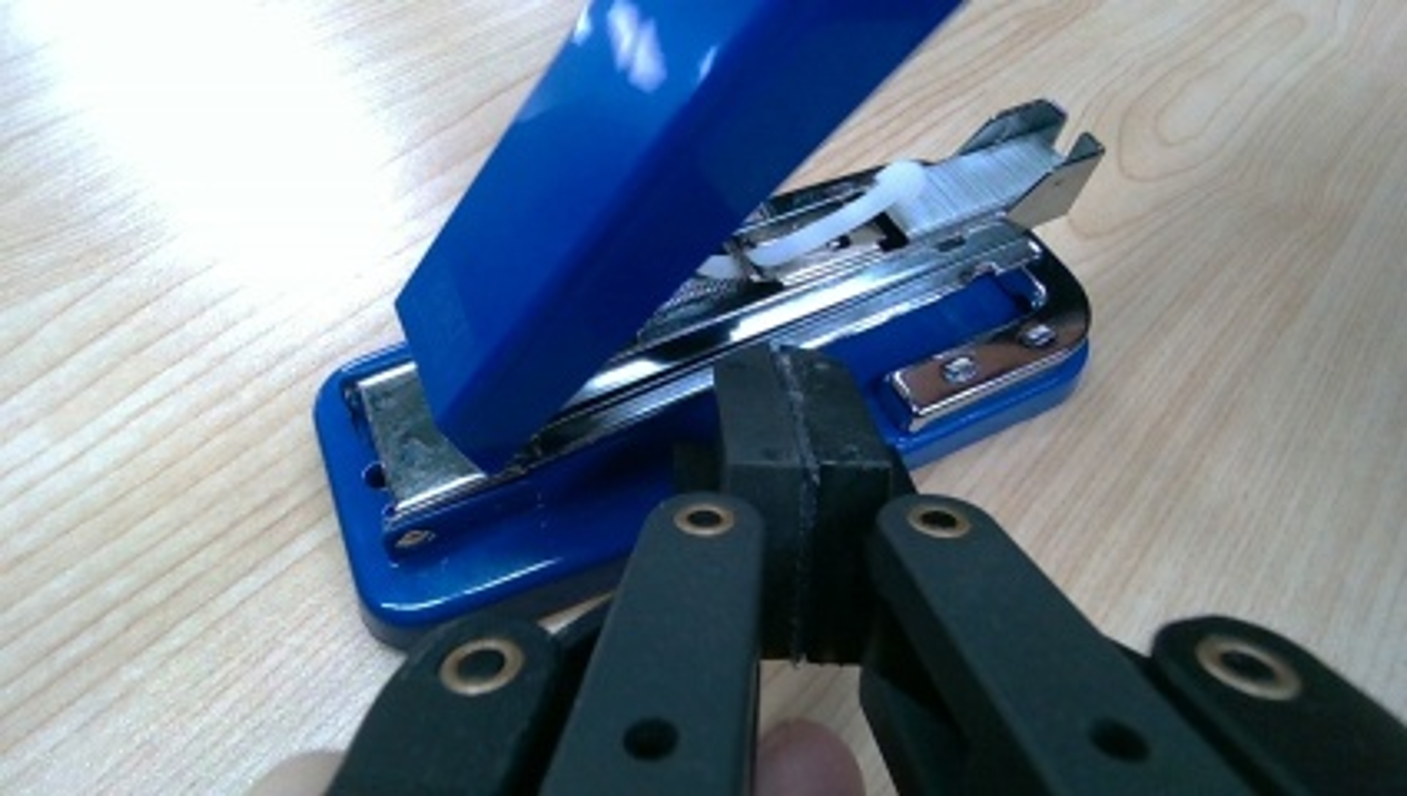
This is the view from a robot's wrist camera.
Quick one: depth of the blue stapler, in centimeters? approx. 7.9 centimeters
